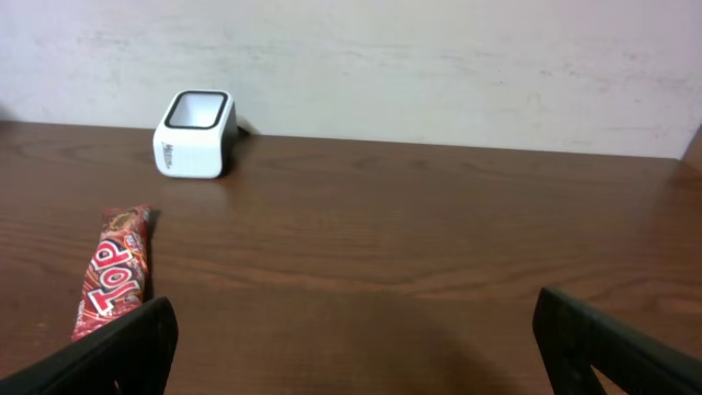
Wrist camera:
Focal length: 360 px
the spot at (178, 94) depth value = 50.3 cm.
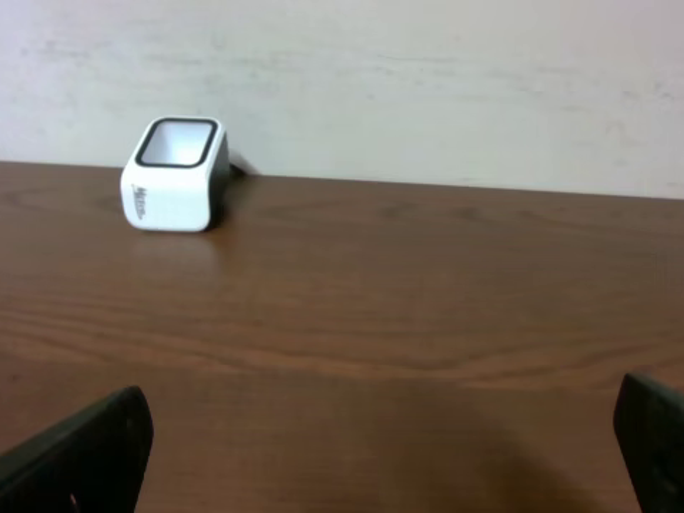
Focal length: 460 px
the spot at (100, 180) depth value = 60.3 cm.
